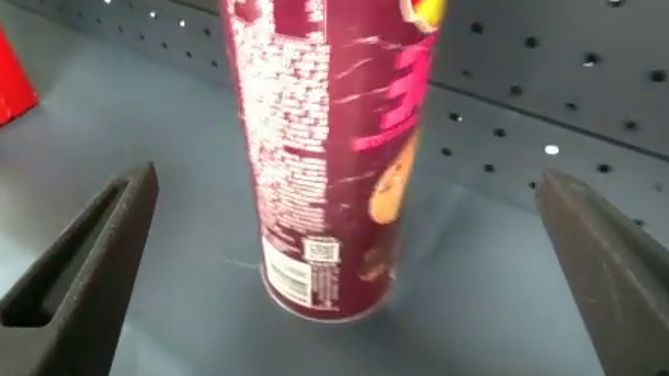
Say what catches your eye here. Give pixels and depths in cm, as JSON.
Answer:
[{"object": "back can", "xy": [325, 120], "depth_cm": 13.9}]

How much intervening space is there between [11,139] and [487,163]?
0.299 metres

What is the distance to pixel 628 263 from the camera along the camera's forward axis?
0.089 metres

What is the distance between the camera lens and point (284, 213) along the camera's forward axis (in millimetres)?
176

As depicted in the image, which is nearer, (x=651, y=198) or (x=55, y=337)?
(x=55, y=337)

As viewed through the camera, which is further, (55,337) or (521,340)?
(521,340)

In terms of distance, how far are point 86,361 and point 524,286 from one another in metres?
0.212

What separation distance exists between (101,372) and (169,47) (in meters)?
0.312

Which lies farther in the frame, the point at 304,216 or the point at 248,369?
the point at 248,369

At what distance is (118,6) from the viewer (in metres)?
0.364

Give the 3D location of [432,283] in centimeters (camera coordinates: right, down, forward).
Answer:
(4.9, 4.8, 24.7)

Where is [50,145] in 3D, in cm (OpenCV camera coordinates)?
(-18.4, -2.7, 31.0)

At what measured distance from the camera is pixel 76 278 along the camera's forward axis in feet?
0.272

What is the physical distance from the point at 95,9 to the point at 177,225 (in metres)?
0.217

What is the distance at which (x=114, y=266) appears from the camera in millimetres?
94

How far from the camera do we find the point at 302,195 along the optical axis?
0.165 metres

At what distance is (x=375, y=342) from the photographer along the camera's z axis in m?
0.228

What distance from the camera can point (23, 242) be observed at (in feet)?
0.855
